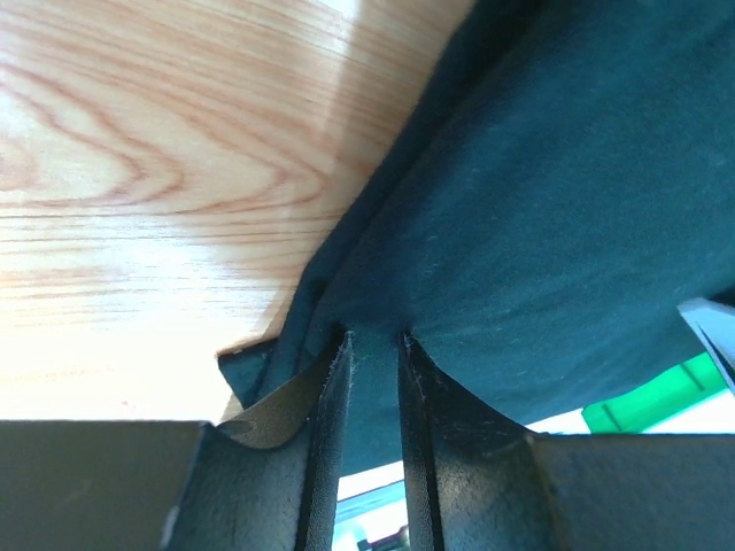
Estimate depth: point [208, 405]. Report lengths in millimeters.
160
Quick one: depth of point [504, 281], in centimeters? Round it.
14
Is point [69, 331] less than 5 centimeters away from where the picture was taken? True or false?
false
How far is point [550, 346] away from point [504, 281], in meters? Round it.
0.08
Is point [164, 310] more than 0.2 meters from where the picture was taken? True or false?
false
